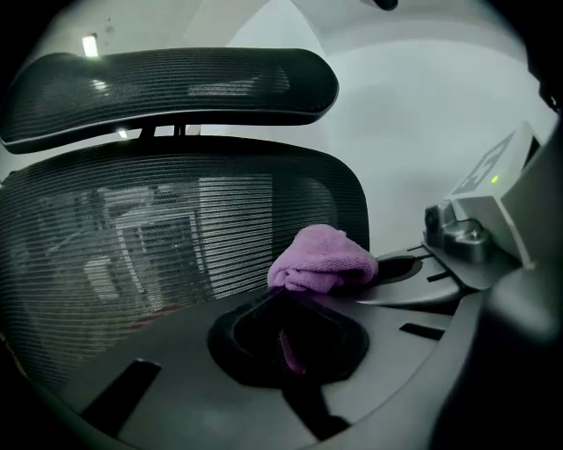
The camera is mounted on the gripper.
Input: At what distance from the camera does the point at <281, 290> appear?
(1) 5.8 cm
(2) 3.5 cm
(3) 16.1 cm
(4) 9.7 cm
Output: (4) 9.7 cm
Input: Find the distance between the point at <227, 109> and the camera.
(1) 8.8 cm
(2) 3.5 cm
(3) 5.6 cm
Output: (1) 8.8 cm
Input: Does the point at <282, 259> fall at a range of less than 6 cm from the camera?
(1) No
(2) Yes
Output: (1) No
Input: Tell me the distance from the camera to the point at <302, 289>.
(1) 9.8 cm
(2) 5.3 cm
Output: (1) 9.8 cm
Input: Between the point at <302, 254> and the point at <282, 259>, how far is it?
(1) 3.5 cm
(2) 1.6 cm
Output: (2) 1.6 cm
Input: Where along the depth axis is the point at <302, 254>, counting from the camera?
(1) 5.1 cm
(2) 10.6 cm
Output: (2) 10.6 cm
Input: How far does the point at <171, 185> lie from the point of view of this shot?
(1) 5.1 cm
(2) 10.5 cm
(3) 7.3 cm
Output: (2) 10.5 cm
